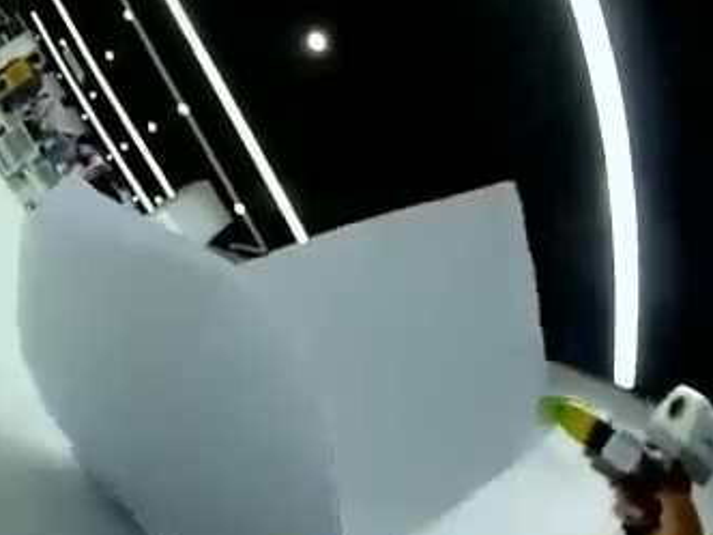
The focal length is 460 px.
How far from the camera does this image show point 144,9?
13.688 feet

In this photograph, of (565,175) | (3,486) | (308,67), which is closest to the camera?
(3,486)

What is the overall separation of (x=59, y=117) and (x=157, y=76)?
5.726ft

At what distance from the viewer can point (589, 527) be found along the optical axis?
196.4cm

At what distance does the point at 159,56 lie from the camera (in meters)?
4.606

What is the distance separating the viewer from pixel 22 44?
4395 mm

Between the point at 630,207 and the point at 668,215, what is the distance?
0.416m

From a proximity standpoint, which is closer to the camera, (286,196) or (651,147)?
(651,147)

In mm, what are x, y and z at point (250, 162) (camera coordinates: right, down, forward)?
(-1190, -1239, 5022)

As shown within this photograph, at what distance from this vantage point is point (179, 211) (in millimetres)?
5670

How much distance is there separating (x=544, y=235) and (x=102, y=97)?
650.4 cm

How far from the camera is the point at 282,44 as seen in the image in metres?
3.325

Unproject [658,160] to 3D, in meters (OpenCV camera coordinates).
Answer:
(1.477, -0.614, 1.850)

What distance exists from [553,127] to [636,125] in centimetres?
55.9

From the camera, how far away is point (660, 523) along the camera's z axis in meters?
0.288

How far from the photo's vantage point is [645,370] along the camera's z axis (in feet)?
8.187

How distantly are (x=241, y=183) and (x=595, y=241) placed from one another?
4179 mm

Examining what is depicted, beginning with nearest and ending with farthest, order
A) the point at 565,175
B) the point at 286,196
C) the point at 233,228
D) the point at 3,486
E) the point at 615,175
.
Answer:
1. the point at 3,486
2. the point at 615,175
3. the point at 565,175
4. the point at 286,196
5. the point at 233,228

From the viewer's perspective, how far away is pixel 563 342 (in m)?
3.126

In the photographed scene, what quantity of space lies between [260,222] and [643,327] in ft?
15.163

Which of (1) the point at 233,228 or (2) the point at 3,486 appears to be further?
(1) the point at 233,228

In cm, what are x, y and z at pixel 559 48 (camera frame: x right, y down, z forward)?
(104.5, -120.5, 201.9)

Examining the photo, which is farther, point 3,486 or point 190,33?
point 190,33
